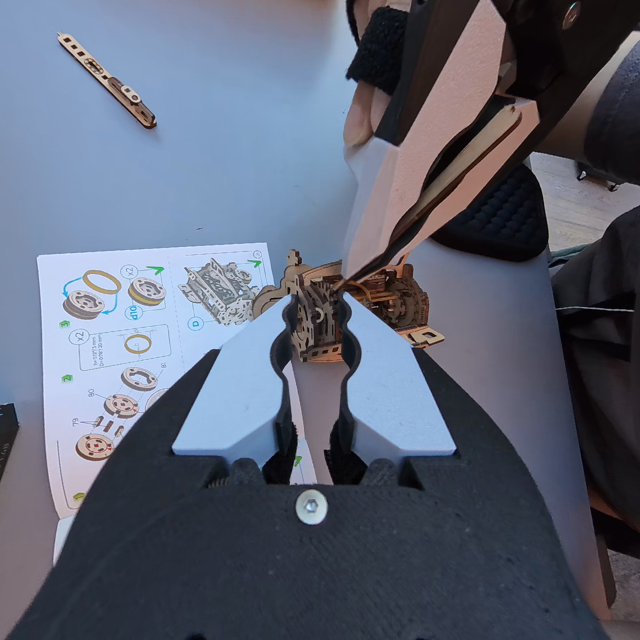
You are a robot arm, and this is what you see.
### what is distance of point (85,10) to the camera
around 203 mm

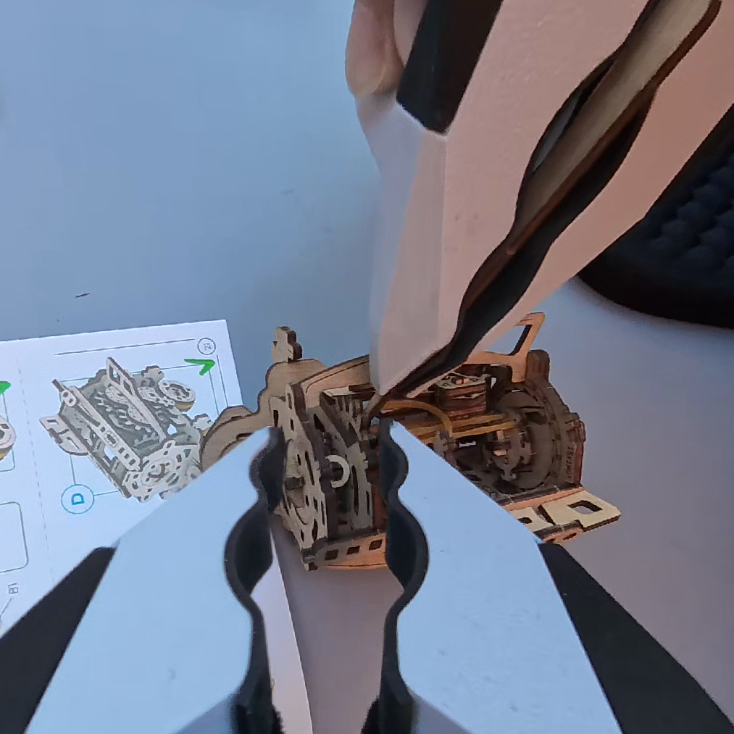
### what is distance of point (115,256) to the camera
around 217 mm

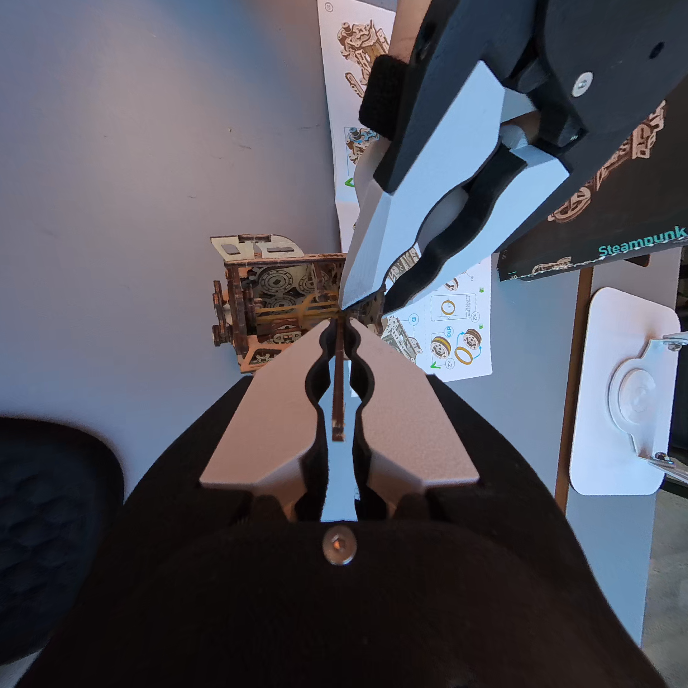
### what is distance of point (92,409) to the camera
around 175 mm

